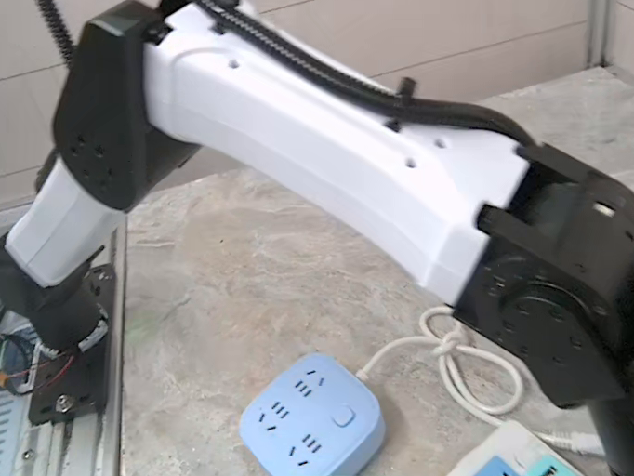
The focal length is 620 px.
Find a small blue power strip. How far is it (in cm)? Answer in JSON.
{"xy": [310, 427], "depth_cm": 49.4}
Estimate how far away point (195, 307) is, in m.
0.673
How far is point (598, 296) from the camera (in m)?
0.250
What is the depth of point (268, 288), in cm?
67.8
